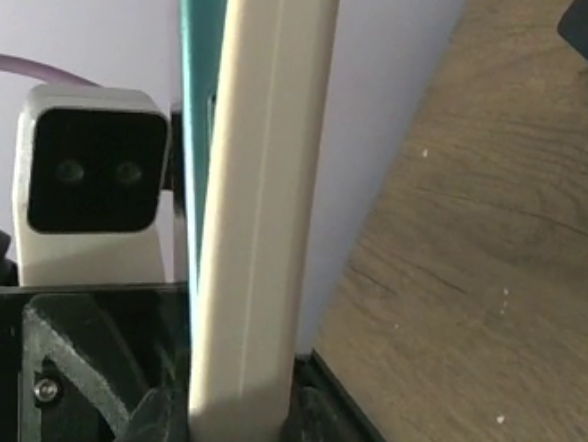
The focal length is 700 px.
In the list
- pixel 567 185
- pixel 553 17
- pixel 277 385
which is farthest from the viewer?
pixel 553 17

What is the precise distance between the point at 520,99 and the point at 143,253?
0.372 m

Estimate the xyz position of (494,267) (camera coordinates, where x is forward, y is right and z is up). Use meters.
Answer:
(0.476, 0.130, -0.030)

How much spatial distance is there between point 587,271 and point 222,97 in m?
0.371

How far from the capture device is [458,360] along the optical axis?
0.473m

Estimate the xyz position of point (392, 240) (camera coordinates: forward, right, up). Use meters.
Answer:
(0.612, 0.083, -0.016)

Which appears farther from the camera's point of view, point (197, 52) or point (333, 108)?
point (333, 108)

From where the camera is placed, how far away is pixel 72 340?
0.587ft

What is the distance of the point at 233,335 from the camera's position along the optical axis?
0.251 feet

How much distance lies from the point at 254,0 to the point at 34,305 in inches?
5.86

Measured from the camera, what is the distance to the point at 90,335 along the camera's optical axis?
0.184 meters

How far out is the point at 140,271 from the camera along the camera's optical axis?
0.764ft

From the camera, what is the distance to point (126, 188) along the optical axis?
8.45 inches

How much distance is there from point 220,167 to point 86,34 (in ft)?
1.995

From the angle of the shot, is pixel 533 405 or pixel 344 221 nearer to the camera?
pixel 533 405

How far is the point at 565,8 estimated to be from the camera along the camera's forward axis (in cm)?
50.9

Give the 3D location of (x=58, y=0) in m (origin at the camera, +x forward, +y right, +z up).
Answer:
(0.612, -0.217, 0.202)

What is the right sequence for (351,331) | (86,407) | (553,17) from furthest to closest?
(351,331) > (553,17) > (86,407)

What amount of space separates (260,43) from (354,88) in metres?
0.660

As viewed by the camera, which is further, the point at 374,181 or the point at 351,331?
the point at 374,181

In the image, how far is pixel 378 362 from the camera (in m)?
0.561

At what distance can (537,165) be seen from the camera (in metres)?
0.474

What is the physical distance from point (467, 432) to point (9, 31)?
1.637 ft
